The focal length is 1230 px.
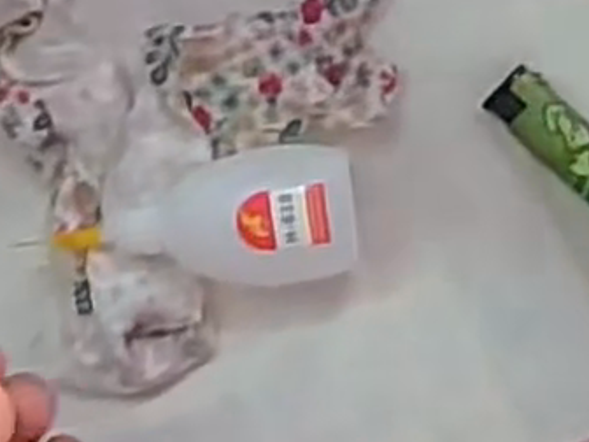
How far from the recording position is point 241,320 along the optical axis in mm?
436

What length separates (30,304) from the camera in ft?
1.43

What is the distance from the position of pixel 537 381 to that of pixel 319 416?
2.93 inches

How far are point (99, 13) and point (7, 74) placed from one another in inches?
1.57

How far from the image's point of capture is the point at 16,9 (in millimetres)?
434

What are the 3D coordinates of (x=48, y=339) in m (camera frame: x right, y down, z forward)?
(-0.088, 0.042, 0.435)

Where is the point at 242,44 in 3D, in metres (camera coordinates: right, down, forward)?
(-0.018, -0.061, 0.429)

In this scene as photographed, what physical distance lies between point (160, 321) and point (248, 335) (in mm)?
32

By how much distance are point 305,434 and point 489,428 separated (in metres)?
0.06

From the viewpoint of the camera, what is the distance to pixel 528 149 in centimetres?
42.9

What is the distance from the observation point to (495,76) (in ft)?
1.41

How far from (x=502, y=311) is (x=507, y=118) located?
6.6 cm

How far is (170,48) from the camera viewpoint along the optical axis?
1.421 ft

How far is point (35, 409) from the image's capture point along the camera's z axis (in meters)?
0.36

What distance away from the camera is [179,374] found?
16.88 inches

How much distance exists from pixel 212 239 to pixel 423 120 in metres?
0.09

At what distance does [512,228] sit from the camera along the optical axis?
1.407 ft

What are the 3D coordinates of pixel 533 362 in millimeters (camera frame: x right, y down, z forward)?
(81, 48, 426)
